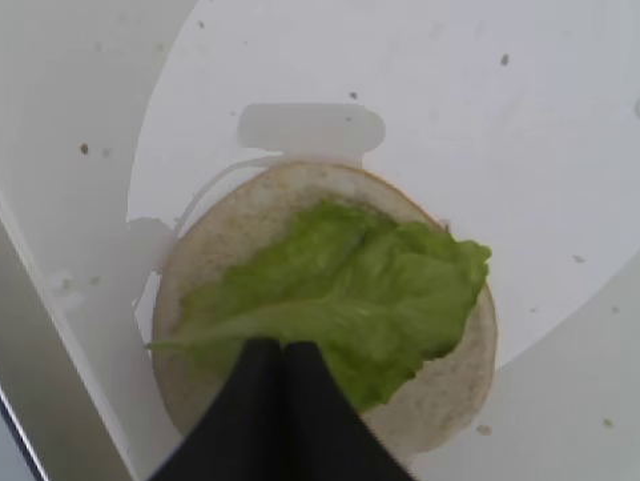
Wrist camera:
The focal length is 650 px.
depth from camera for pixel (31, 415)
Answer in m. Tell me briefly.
Along the camera's viewing axis, pixel (31, 415) is 0.169 m out.
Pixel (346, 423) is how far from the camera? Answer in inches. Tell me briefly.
The distance from the camera to pixel (346, 423) is 3.5 in.
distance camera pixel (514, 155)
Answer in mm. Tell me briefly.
From where the picture was taken, pixel (514, 155) is about 177 mm away.
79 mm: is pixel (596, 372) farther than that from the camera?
Yes
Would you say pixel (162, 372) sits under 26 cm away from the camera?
Yes
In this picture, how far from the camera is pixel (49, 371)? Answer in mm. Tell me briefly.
Pixel (49, 371) sits 179 mm from the camera.
